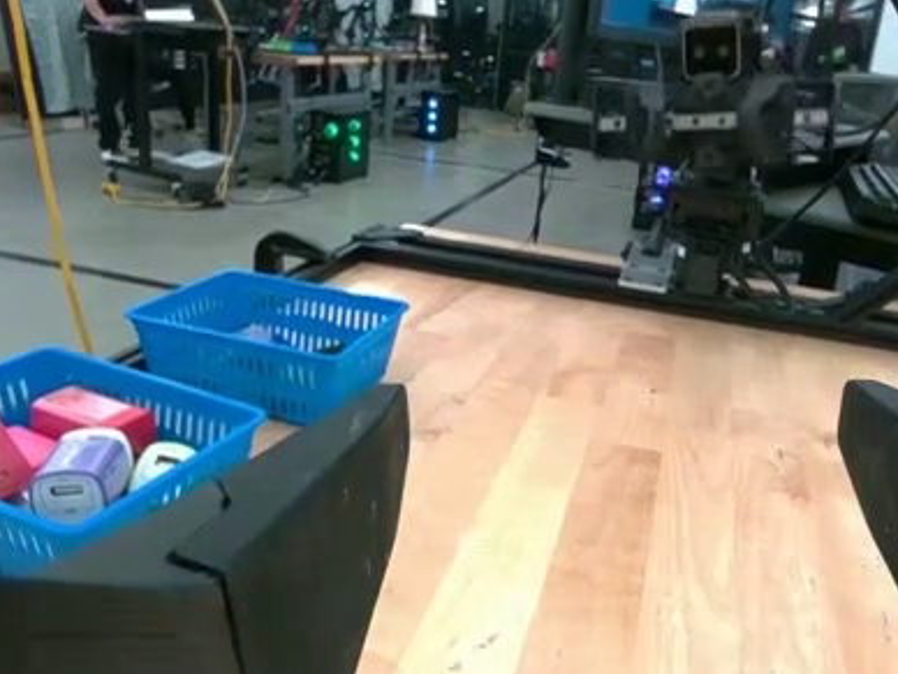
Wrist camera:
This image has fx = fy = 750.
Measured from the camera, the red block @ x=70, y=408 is 36.8 centimetres away.
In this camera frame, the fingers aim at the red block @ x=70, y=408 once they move down.
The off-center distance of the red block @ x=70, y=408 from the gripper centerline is 25.0 centimetres left.
